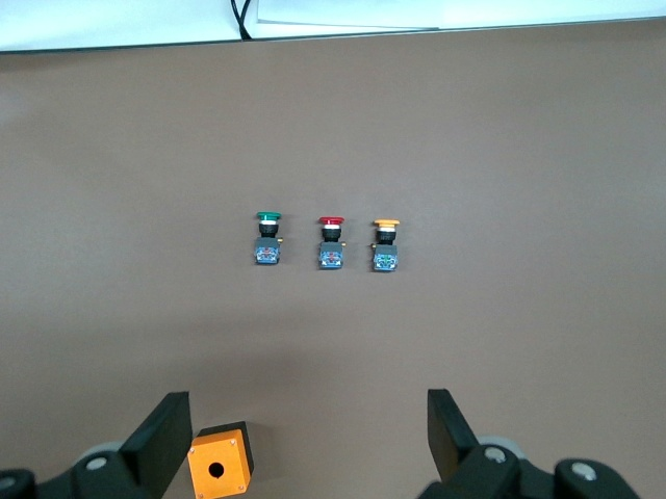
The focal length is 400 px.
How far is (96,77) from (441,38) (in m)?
0.55

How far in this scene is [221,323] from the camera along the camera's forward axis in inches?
24.69

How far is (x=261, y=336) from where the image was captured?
627 millimetres

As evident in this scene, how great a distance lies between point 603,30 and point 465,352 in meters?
0.56

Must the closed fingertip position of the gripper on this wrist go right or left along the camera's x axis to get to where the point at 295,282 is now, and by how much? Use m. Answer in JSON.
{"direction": "left", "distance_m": 0.052}

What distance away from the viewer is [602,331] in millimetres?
628

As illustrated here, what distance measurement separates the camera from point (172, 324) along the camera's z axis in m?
0.63

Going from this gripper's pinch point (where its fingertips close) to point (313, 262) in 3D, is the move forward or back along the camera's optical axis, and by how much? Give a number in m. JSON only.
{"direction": "forward", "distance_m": 0.466}

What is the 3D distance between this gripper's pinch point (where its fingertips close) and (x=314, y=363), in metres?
0.48

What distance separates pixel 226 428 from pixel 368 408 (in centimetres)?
22.0

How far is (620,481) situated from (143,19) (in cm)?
76.2

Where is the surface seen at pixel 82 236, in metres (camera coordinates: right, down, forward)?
(-0.397, -0.023, 0.628)

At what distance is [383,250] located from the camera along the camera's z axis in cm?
60.2

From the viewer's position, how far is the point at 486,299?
629 millimetres

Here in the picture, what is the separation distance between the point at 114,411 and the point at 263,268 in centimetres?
32.2

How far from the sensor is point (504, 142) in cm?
63.3

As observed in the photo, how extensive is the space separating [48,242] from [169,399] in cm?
62.6

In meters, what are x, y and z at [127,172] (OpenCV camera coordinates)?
(-0.328, -0.125, 0.630)

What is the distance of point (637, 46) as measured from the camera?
24.99 inches

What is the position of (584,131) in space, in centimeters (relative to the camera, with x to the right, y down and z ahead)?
(39.5, -19.0, 63.3)

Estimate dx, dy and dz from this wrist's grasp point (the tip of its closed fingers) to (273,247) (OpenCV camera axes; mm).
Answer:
(-82, -65, 437)

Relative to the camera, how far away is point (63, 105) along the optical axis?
0.63m
